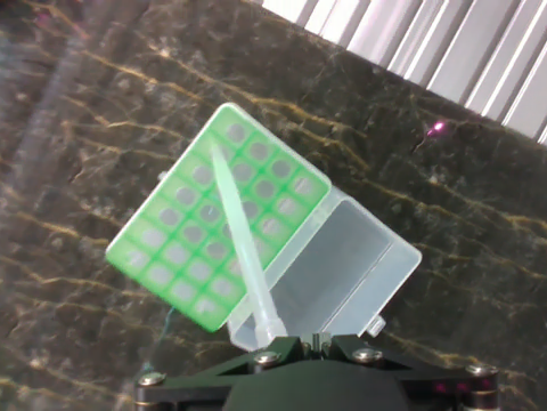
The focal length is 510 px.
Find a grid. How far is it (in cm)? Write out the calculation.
Position in the image: (171, 247)
Edge pixels: (157, 295), (280, 141)
Apparent span = sqrt((280 - 157)^2 + (295 - 141)^2) = 197 px
Real span: about 12.5 cm
Depth = focal length * real span / apparent span = 510 * 12.5 / 197 = 32.4 cm
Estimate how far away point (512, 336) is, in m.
0.50
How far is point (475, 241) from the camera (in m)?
0.48
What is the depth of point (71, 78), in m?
0.43
